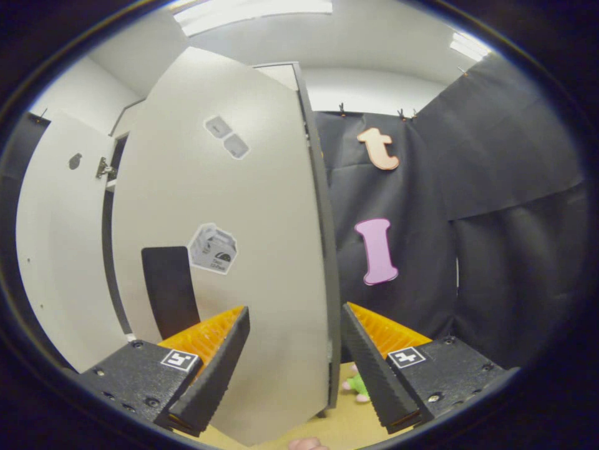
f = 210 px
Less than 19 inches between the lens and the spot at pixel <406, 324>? No.
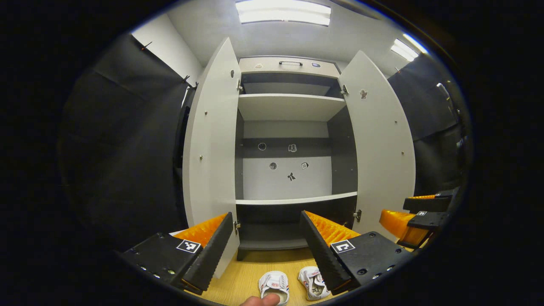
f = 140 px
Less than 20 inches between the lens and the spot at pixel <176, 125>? No.
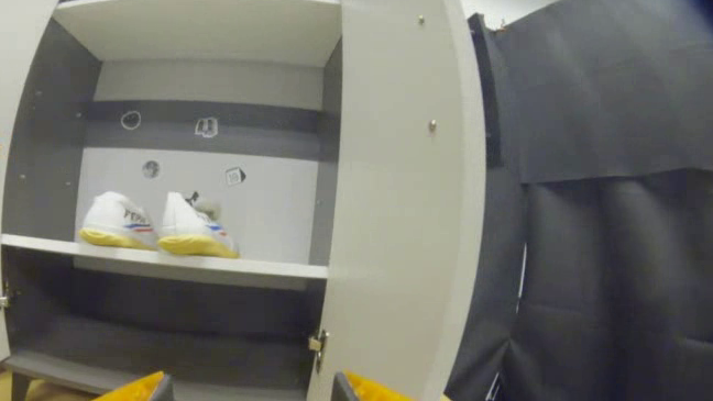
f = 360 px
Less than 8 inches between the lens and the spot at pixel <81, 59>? No.
